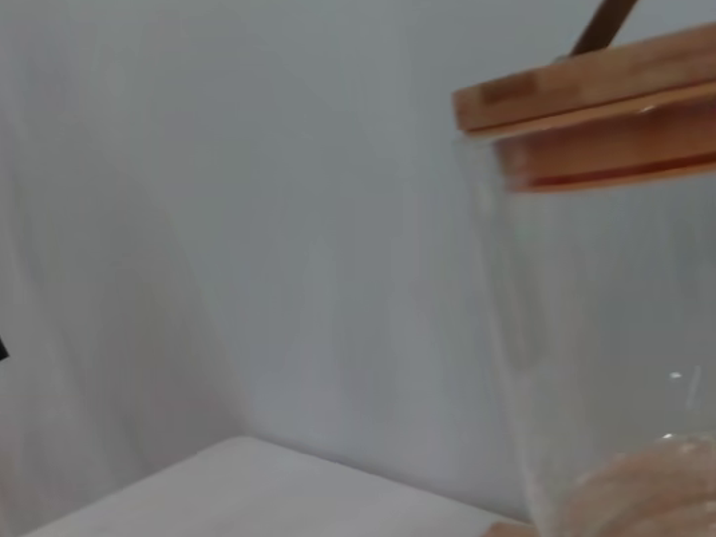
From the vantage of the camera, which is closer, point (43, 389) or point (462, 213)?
point (462, 213)

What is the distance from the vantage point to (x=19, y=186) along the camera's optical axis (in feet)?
3.79

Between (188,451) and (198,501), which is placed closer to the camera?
(198,501)

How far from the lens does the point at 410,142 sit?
600mm

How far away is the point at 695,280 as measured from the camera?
17.52 inches

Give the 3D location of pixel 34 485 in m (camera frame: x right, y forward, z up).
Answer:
(-0.588, 1.479, -0.394)

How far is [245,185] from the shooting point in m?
0.76

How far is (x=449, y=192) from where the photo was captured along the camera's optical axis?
1.924 feet

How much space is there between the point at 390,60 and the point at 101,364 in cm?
70.8

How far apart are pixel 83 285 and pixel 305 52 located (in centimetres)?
57.8

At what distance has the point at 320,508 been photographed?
691 mm

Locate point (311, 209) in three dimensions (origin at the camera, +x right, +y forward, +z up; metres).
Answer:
(-0.041, 0.705, 0.051)

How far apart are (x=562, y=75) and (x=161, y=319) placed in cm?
80.4

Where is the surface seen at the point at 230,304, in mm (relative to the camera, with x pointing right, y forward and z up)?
(-132, 840, -38)

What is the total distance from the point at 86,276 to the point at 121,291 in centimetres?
9.0

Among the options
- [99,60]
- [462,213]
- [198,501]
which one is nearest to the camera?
[462,213]

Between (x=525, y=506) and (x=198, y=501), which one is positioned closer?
(x=525, y=506)

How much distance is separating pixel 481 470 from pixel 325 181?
0.872 ft

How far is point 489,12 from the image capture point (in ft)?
1.71

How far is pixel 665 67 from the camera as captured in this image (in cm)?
20.5

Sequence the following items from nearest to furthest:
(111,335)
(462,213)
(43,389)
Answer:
(462,213)
(111,335)
(43,389)

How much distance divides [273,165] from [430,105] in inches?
7.74

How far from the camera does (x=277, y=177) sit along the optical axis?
28.56 inches
